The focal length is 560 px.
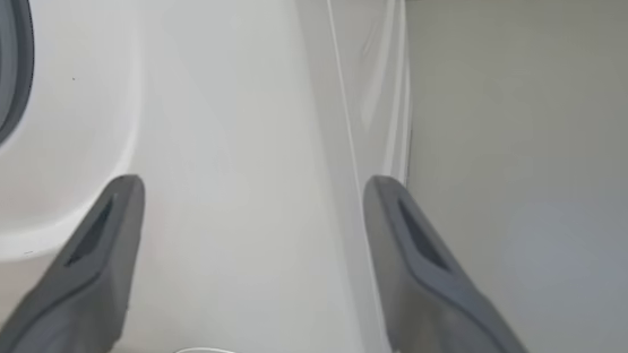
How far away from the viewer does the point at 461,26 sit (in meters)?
0.86

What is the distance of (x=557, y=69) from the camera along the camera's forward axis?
75.3cm

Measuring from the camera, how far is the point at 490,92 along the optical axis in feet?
2.44

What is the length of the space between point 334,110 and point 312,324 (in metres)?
0.14

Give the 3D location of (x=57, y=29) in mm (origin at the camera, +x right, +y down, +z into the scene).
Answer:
(-118, -67, 238)

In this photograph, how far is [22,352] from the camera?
0.201 ft

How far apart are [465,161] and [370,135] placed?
359 mm

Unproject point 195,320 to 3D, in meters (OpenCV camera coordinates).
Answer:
(-0.075, 0.091, 0.357)

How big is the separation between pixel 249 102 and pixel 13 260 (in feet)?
0.76

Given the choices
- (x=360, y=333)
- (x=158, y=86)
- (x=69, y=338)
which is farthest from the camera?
(x=360, y=333)

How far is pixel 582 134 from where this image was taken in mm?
668

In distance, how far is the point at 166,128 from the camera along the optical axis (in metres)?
0.24

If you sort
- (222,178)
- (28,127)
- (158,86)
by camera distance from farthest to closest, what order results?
(28,127) > (222,178) > (158,86)

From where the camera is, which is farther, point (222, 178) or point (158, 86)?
point (222, 178)

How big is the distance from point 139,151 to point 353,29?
4.86 inches

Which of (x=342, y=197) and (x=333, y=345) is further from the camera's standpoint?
(x=333, y=345)

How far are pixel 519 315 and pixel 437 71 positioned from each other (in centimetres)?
37.9

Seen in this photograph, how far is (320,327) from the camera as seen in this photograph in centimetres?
33.4

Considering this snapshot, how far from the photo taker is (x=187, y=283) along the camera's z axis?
0.33 m

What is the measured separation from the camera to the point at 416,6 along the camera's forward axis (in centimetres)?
92.6

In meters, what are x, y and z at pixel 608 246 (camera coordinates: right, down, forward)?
(0.269, 0.062, 0.562)

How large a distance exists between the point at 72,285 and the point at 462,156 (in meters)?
0.64
